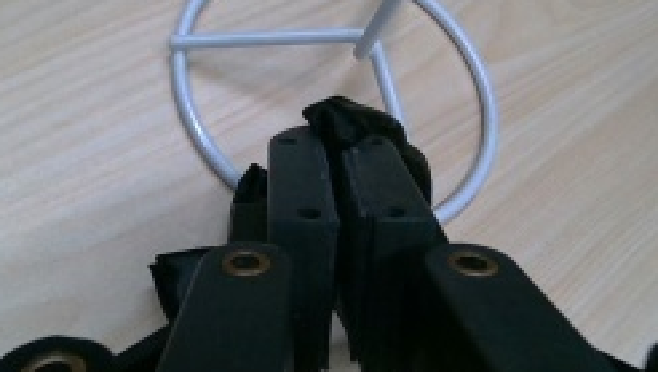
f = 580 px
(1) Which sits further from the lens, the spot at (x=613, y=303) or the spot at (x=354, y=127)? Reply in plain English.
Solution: In terms of distance to the camera, between the spot at (x=354, y=127) and the spot at (x=613, y=303) the larger belongs to the spot at (x=613, y=303).
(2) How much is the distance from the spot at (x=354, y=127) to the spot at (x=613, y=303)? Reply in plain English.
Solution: Going straight from the spot at (x=354, y=127) to the spot at (x=613, y=303) covers 170 millimeters.
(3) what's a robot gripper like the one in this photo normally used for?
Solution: grabbing and holding things
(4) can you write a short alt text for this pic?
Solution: a black robot gripper with its jaws near a round, pale wire frame on a light wood-grain surface.
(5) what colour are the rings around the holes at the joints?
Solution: they're a brassy, bronze colour.
